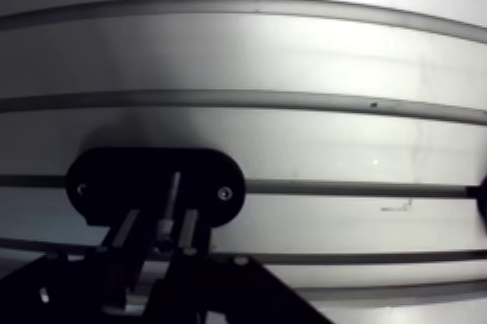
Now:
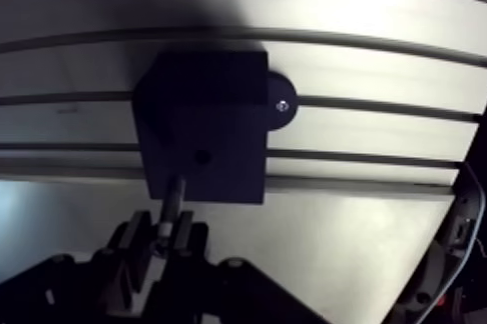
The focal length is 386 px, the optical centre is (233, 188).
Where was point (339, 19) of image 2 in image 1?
out of view
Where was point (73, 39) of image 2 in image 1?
[436, 113]
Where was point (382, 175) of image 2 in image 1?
out of view
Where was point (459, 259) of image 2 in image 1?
out of view
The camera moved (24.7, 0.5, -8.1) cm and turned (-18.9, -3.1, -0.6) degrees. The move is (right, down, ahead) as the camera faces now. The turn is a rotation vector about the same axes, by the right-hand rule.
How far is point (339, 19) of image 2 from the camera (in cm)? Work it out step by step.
Match in image 1: out of view, so can't triangulate
Estimated depth ≈ 22.4 cm
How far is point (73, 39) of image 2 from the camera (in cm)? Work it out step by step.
Match in image 1: (436, 113)
Lens distortion: too large to triangulate
Estimated depth ≈ 24.9 cm
